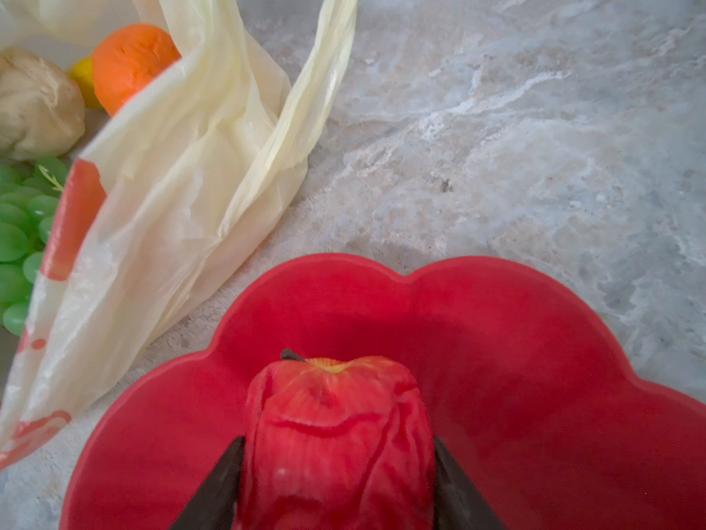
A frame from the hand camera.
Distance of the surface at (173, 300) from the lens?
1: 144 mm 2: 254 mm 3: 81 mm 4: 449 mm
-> 1
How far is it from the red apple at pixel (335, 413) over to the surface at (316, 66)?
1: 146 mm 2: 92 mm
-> 1
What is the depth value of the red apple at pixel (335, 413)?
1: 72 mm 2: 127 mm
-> 1
